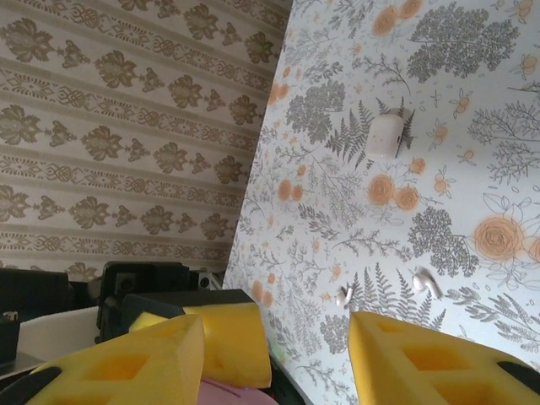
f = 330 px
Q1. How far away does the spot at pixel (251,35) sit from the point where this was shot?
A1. 722mm

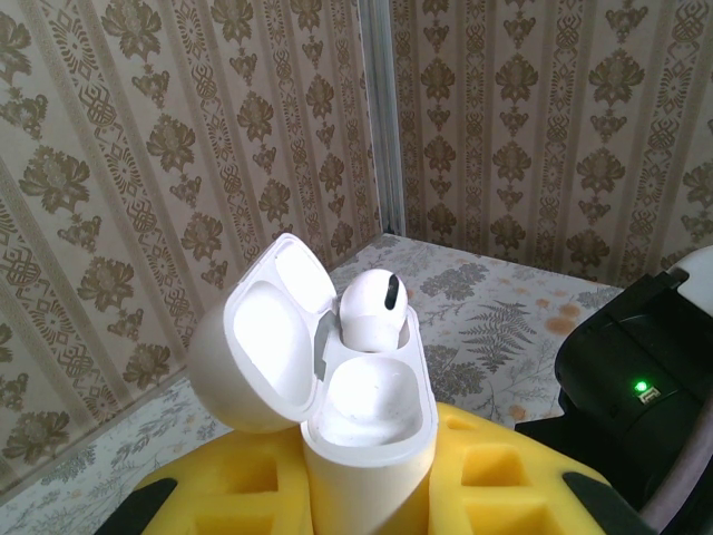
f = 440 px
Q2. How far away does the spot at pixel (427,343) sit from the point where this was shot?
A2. 608mm

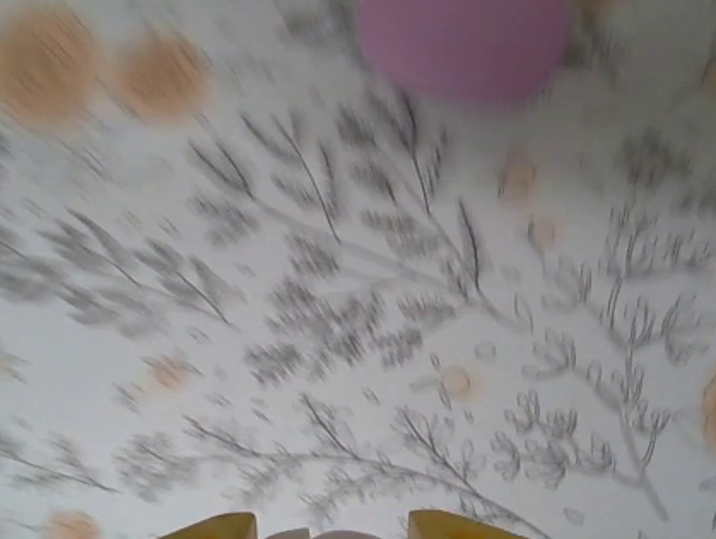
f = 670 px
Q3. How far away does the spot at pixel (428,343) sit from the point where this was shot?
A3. 218mm

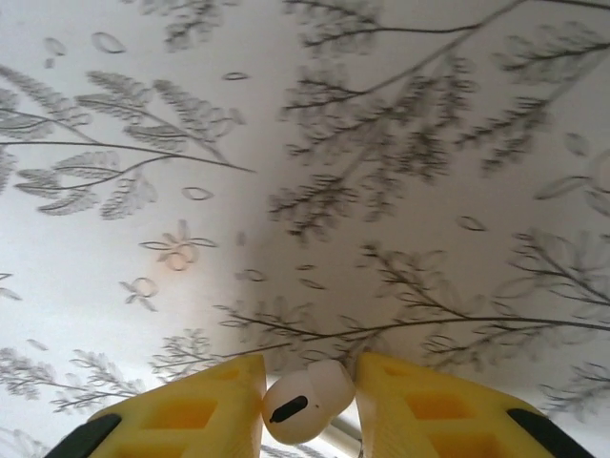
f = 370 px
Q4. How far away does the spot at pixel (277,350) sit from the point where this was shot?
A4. 96mm

